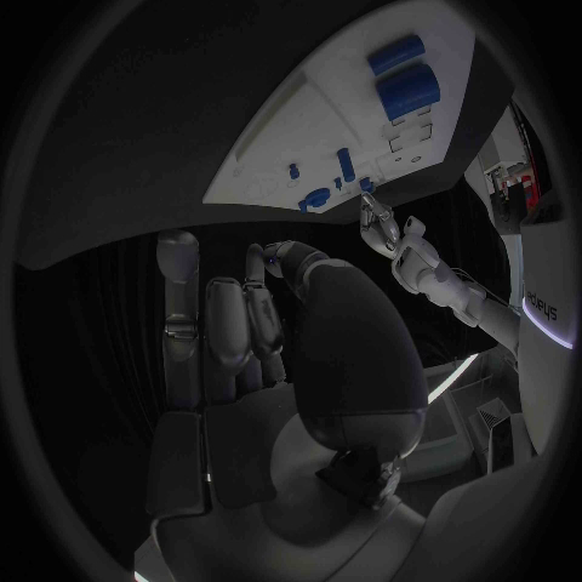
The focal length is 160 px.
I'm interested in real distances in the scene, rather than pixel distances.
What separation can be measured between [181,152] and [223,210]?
0.557 ft

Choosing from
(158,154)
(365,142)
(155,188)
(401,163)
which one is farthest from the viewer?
(401,163)

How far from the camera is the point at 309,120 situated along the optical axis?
4.93 inches

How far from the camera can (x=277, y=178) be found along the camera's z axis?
0.795 feet

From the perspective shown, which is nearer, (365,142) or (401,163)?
(365,142)

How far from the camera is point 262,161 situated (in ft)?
0.56

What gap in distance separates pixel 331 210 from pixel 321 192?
22.4 centimetres

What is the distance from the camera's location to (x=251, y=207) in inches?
12.98

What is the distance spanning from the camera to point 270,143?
5.67 inches

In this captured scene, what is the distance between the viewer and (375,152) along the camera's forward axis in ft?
0.70

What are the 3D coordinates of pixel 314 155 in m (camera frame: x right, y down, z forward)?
(0.036, -0.141, 0.185)

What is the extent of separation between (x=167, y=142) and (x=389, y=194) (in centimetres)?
60.6

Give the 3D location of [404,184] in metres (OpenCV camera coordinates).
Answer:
(0.360, -0.259, 0.384)

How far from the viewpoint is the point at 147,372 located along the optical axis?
788mm

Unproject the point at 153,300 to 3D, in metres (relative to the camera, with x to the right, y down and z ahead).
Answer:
(-0.796, 0.046, 0.785)

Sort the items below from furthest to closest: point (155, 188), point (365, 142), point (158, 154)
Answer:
point (365, 142) > point (155, 188) > point (158, 154)

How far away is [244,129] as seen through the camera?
0.448 feet

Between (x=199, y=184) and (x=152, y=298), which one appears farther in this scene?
(x=152, y=298)

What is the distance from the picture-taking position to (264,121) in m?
0.12

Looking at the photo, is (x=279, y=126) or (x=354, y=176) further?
(x=354, y=176)

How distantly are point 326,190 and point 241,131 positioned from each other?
0.761ft

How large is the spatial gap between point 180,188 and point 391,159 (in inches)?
13.88

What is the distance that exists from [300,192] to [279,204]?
0.05m
